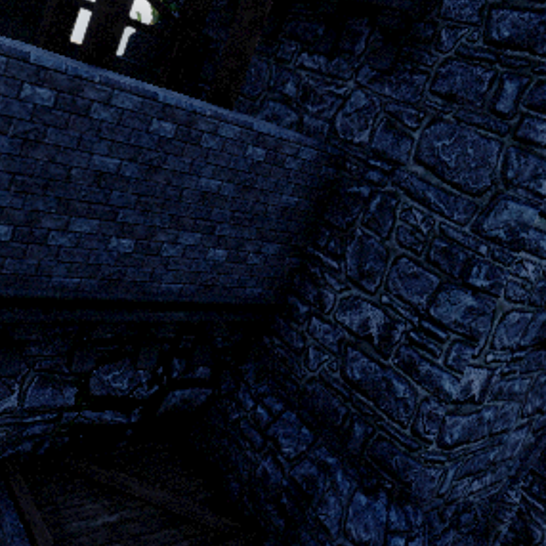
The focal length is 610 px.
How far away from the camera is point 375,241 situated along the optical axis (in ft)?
28.5

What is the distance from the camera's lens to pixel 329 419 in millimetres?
9135

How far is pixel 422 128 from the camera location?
323 inches

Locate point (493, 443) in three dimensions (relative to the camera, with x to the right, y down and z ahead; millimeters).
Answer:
(3175, 2381, 9290)

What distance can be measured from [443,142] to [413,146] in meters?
0.46

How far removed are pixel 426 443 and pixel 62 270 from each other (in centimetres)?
499

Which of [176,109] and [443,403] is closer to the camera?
[176,109]

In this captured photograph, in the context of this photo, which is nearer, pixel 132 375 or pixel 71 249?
pixel 71 249

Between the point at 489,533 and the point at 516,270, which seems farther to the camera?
the point at 489,533

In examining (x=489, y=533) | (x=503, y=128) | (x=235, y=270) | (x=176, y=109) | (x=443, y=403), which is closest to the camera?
(x=176, y=109)

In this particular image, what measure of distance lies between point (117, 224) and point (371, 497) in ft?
15.3

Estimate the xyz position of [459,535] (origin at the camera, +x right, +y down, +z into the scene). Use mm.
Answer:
(2712, 3733, 9597)

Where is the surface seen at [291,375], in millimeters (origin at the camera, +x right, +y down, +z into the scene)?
(279, 1495, 9691)

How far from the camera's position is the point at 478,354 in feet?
25.6

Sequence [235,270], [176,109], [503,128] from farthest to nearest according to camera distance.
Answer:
[235,270]
[503,128]
[176,109]

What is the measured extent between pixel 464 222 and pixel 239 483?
5.01m

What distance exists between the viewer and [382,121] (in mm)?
8676

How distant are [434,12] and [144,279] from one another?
538cm

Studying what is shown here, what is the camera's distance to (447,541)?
9.24 metres

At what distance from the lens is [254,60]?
35.1ft

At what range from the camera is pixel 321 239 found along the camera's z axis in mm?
9382

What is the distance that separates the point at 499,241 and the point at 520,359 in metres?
1.98

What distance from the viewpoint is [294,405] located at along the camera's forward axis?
9.52m
